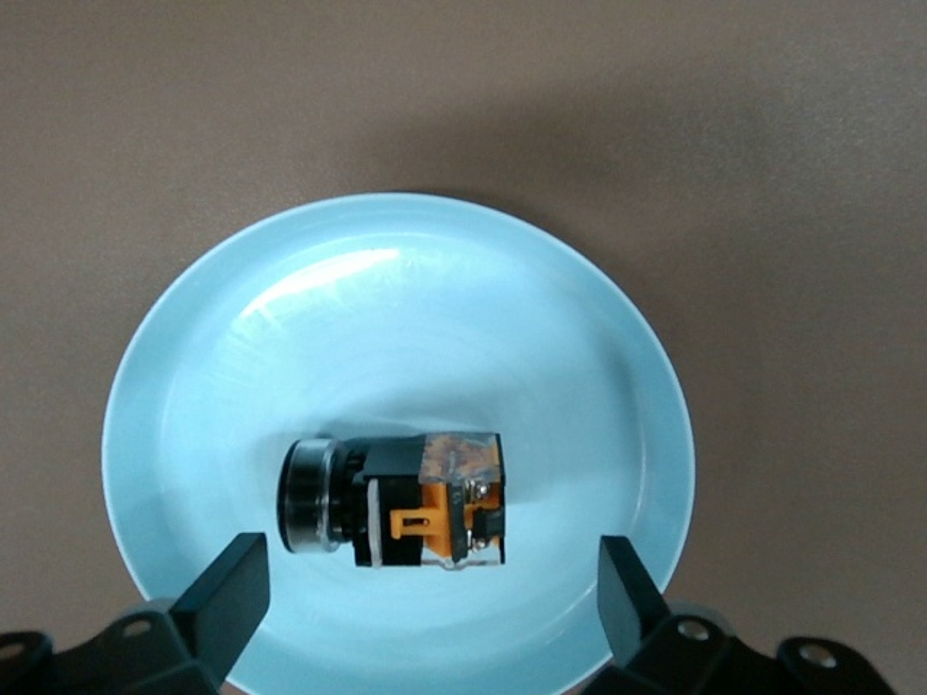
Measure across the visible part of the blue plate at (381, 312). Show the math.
True size ≈ 18.1 cm
Edge pixels: (103, 444), (691, 444)
Apparent size = 691 - 103 = 588 px
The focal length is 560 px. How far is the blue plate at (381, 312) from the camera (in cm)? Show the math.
Depth = focal length * true size / apparent size = 560 * 18.1 / 588 = 17.2 cm
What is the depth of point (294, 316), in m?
0.173
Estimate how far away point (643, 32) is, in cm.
16.1
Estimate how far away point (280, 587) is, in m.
0.199
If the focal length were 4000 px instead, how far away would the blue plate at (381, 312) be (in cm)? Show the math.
Depth = focal length * true size / apparent size = 4000 * 18.1 / 588 = 123.1 cm
